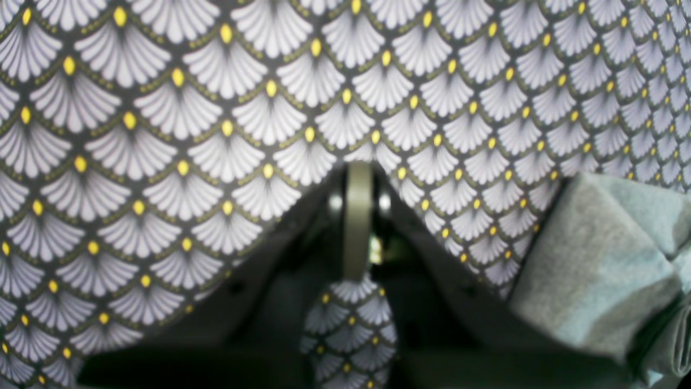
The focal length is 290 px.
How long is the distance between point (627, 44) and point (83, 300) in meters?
0.345

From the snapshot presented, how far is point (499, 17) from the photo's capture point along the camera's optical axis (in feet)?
0.510

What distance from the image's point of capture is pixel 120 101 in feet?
0.405

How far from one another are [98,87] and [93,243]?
72 mm

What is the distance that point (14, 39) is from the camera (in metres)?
0.109

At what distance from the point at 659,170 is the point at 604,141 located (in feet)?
0.258

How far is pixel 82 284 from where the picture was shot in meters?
0.143

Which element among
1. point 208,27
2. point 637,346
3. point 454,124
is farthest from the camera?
point 637,346

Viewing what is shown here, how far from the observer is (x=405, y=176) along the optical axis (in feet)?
0.561

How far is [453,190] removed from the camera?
183mm

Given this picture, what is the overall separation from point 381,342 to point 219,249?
0.420 feet

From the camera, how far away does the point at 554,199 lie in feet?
0.685

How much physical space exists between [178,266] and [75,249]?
0.045 meters

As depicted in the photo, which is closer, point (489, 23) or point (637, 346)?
point (489, 23)

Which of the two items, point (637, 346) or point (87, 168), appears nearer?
point (87, 168)

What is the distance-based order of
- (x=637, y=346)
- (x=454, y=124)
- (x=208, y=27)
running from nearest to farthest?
(x=208, y=27)
(x=454, y=124)
(x=637, y=346)

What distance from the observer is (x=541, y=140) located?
0.620 feet

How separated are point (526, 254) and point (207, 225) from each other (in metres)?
0.219

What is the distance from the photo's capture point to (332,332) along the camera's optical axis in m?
0.191

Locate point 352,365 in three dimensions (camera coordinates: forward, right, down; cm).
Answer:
(20.5, 0.1, 11.8)

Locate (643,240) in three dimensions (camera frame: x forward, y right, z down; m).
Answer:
(0.182, 0.185, 0.027)

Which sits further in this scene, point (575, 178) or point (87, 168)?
point (575, 178)

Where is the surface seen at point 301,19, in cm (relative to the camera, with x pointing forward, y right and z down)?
(13.1, -2.2, -8.0)
